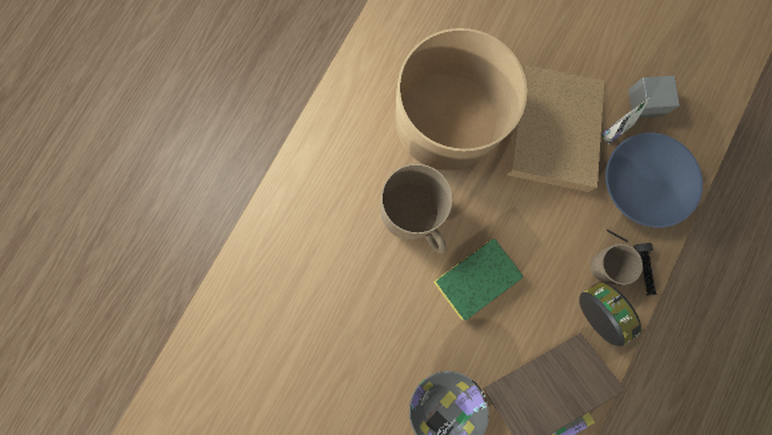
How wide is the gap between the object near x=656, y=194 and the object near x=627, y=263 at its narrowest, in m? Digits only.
0.043

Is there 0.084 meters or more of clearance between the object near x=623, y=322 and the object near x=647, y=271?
no

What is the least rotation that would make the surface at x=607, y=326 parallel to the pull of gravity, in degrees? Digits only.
1

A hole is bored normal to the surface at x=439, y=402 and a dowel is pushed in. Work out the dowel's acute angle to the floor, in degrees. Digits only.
90

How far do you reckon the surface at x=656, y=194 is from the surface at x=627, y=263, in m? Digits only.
0.122

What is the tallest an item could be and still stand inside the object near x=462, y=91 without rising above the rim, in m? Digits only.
0.126

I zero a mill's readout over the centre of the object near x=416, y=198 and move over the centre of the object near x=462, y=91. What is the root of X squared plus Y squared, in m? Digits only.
0.153

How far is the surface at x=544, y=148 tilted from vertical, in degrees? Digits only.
80

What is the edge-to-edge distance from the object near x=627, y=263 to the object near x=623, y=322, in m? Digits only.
0.006

